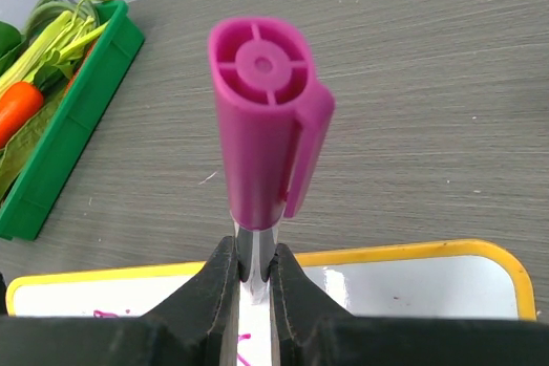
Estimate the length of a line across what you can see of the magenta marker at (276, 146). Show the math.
Actual size ≈ 1.5 cm
Edges: (223, 154), (322, 141)
Apparent size = sqrt((322 - 223)^2 + (154 - 141)^2) = 100 px
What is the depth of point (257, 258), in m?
0.11
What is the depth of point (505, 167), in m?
0.30
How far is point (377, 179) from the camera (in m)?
0.34
